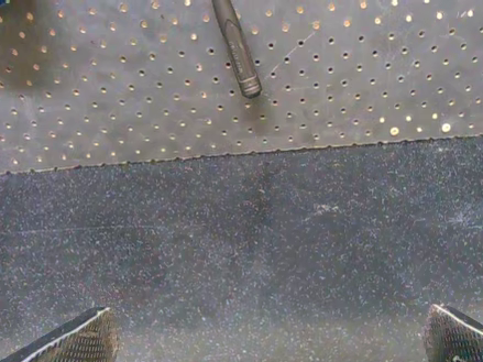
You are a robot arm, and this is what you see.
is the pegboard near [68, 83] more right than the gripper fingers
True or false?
false
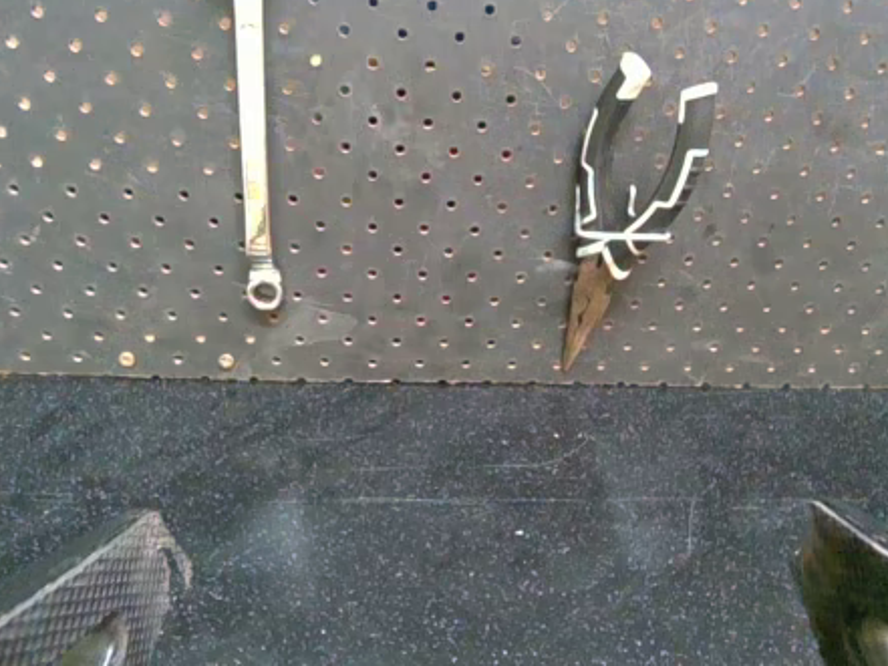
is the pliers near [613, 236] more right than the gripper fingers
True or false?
true
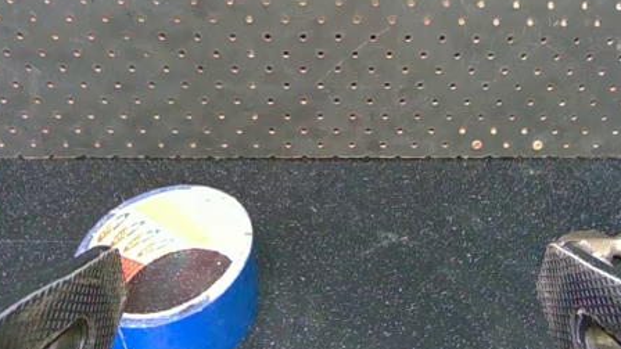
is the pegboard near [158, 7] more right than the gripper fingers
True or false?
false
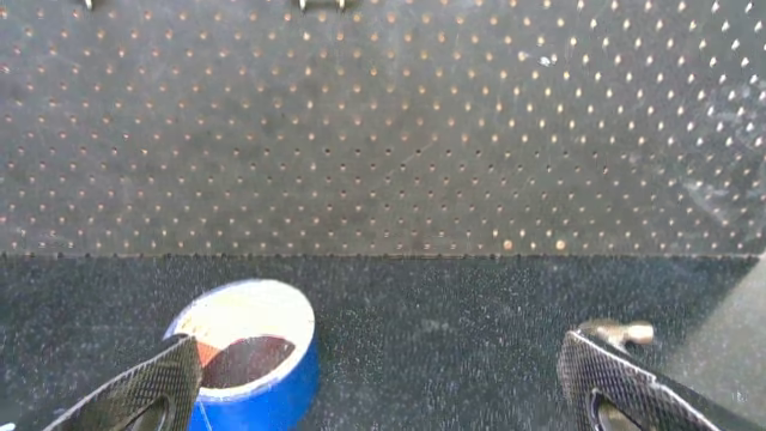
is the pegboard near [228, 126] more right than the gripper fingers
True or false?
false
